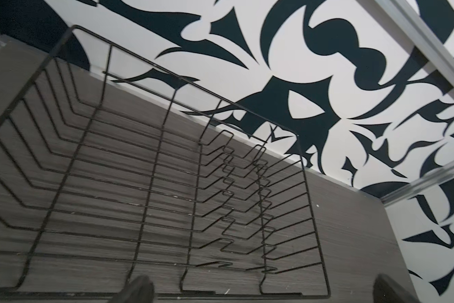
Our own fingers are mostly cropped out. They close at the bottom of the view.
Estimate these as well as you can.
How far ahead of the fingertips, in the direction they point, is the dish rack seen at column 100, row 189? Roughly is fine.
23 centimetres
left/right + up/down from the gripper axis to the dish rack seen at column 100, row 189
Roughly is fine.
Left by 24 centimetres, down by 11 centimetres
